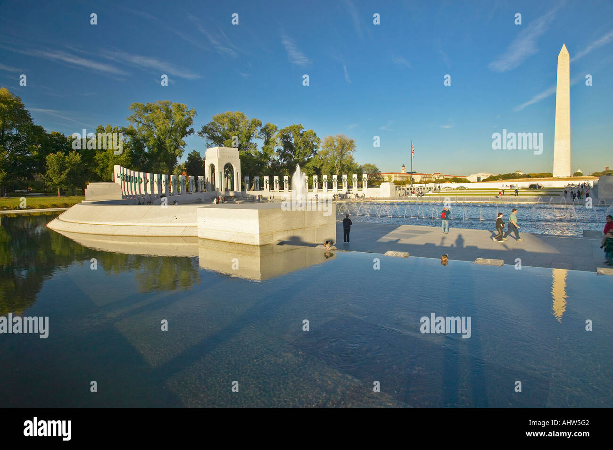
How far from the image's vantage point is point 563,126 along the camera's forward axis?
5391cm

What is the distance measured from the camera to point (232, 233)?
15094 mm

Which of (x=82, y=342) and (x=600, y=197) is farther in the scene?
(x=600, y=197)

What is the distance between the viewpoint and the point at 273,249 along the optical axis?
1336 centimetres

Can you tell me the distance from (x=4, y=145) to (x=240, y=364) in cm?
6429

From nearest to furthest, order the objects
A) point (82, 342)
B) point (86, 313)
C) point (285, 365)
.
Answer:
point (285, 365) < point (82, 342) < point (86, 313)

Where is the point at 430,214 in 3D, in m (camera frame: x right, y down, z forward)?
(12.42, -1.04, 31.92)

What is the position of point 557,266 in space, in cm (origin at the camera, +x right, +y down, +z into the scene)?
(770, 127, 980)

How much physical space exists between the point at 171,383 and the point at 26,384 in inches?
78.1

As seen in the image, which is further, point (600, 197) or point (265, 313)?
point (600, 197)

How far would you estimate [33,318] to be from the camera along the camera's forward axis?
6.48m

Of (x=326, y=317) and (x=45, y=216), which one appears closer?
(x=326, y=317)

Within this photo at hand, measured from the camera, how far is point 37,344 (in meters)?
5.39

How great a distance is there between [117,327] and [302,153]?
7540 centimetres

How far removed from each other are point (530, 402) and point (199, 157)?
250 feet

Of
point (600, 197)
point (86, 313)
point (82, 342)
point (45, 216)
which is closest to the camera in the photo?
point (82, 342)

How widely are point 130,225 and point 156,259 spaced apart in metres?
9.55

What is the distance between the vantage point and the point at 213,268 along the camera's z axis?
1054 cm

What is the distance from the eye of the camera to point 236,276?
30.8 ft

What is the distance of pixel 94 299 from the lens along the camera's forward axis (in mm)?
7570

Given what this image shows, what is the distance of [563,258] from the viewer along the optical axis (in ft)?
35.5

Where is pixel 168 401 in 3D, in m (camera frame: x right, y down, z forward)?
(-1.65, 2.11, 3.80)

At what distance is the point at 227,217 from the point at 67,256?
667 cm
